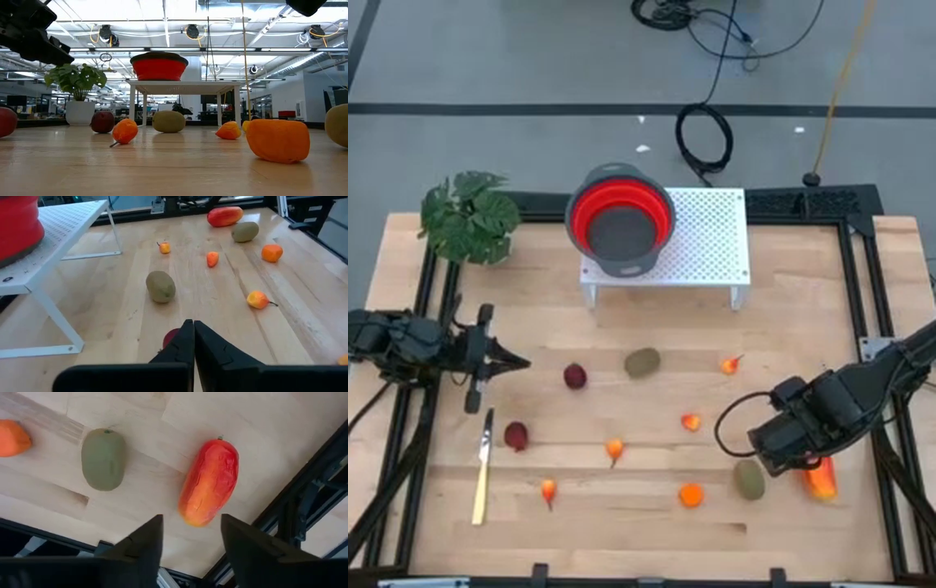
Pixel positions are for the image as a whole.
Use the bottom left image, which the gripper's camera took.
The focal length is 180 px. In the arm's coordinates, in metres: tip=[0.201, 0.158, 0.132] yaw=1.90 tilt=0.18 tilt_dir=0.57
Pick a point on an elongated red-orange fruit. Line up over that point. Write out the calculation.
Elongated red-orange fruit: pixel (209, 482)
Going straight down, the gripper lands at: (178, 451)
Gap right in the image ≈ 0.032 m
Gap up in the image ≈ -0.018 m
Image right, in the arm's axes = (cos(yaw), sin(yaw)) = (cos(1.90), sin(1.90)) = (-0.323, 0.946)
Image up, in the arm's axes = (-sin(yaw), cos(yaw)) = (-0.946, -0.323)
Move = gap right × image right + gap up × image up = 0.032 × (-0.323, 0.946) + (-0.018) × (-0.946, -0.323) = (0.007, 0.036) m
Goal = tip + move = (0.201, 0.158) + (0.007, 0.036) = (0.208, 0.194) m
Distance to move = √(0.007² + 0.036²) = 0.037 m
Lined up already (within 0.02 m)? 0.037 ≥ 0.02, so no
